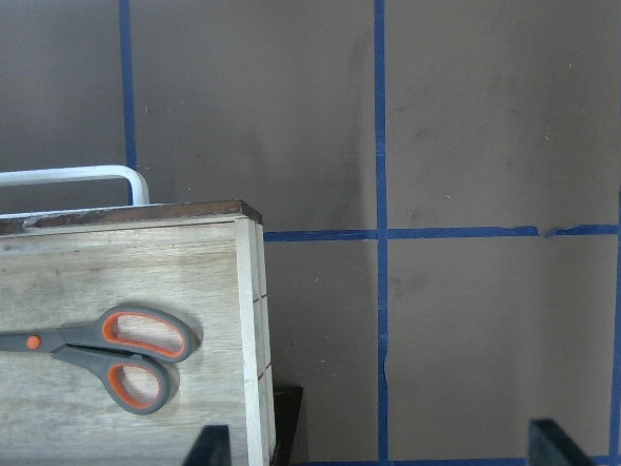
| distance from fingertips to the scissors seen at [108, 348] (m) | 0.278 |
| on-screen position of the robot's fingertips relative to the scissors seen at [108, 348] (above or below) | below |
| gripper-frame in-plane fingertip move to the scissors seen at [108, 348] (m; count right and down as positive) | [-0.187, 0.034] |
